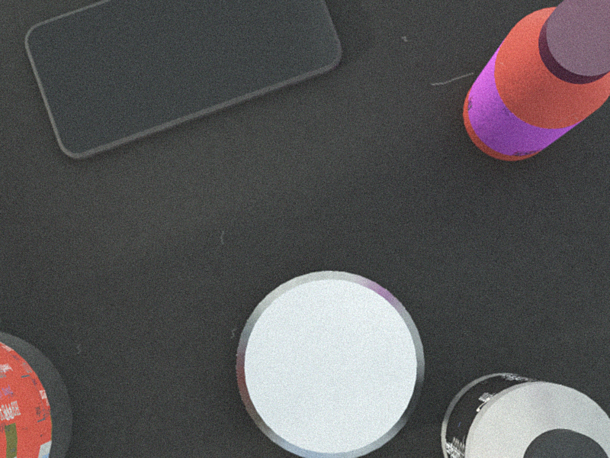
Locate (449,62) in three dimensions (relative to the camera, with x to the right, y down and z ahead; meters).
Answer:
(0.071, -0.082, 0.514)

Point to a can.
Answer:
(330, 366)

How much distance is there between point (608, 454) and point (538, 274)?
12.3cm

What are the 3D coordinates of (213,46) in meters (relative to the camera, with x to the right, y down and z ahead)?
(-0.045, -0.089, 0.507)

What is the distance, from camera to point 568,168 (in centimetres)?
51.0

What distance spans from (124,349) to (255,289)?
0.069 m

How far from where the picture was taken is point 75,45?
19.95 inches

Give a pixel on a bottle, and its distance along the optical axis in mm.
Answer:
[541, 80], 394 mm

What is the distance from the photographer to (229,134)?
20.12 inches

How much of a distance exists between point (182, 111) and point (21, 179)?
86 millimetres

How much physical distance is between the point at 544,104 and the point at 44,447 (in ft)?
0.827

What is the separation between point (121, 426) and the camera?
498mm

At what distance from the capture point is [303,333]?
467 millimetres

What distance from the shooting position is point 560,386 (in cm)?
41.4

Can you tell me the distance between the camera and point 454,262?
1.658 feet

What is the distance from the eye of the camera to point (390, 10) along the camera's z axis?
0.517 meters
